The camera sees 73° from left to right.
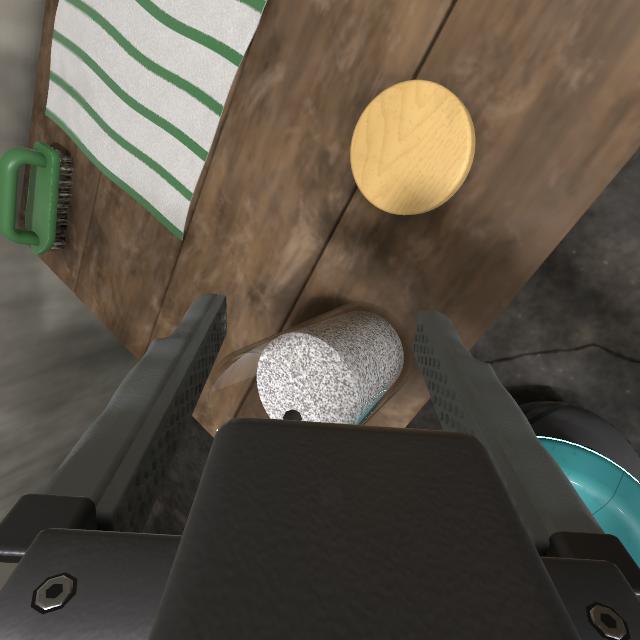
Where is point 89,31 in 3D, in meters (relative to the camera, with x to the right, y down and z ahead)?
(-0.280, -0.350, 0.527)

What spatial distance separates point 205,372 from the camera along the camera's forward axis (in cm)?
13.4

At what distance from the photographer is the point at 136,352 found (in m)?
0.627

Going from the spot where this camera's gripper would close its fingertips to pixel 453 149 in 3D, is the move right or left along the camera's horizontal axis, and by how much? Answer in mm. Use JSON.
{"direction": "right", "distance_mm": 99}

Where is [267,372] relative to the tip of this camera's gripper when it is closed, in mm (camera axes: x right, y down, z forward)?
(-44, 42, 186)

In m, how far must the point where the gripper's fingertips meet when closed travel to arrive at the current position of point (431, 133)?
0.230

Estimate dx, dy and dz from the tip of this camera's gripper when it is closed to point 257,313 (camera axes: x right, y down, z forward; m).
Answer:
(-0.072, -0.008, 0.323)

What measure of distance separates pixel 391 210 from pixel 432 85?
0.309 feet

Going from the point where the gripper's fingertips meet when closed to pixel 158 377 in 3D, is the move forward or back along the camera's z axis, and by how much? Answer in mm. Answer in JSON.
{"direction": "back", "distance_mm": 59}

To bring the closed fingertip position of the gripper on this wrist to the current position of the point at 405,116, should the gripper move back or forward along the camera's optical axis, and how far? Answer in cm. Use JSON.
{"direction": "forward", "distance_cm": 16.7}

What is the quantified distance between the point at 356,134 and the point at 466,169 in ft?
0.313

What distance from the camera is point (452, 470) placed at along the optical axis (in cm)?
4.5

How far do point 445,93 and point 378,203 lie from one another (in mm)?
93

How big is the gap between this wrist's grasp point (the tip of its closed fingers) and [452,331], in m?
0.049

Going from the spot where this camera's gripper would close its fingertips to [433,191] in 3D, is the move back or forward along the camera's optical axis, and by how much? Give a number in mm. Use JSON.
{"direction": "forward", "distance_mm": 169}

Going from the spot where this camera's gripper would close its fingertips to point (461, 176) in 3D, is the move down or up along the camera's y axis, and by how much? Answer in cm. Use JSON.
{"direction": "up", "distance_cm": 10.9}

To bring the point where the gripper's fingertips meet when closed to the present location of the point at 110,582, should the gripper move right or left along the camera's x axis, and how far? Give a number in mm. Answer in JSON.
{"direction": "left", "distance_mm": 26}

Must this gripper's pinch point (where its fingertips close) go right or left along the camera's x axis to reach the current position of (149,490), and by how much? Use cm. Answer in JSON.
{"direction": "left", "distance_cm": 3.6}

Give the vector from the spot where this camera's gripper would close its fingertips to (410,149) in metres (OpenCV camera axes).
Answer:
(0.070, -0.134, 0.171)

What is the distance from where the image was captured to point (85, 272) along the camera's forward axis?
64.8cm
